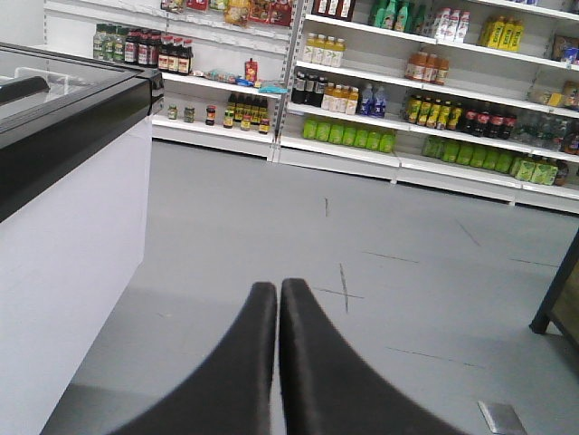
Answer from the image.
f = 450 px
Input: How far is pixel (x=47, y=55) to pixel (x=289, y=243)? (Unit: m) Tell me briefly.
Output: Approximately 1.40 metres.
Input: Which one is closer to the lens, pixel (x=289, y=243) or pixel (x=209, y=62), in this image? Tell me briefly.
Output: Pixel (x=289, y=243) is in front.
Input: What's the length of the vector from pixel (x=355, y=298) to pixel (x=209, y=62)? (Unit: m) Tell me briefly.
Output: 2.28 metres or so.
Input: Which is at less depth: pixel (x=157, y=379) or pixel (x=47, y=55)? Tell me briefly.
Output: Closer: pixel (x=47, y=55)
Input: Quick one: pixel (x=207, y=169) or pixel (x=534, y=272), which is farther out from the camera? Tell me briefly.
Output: Pixel (x=207, y=169) is deeper.
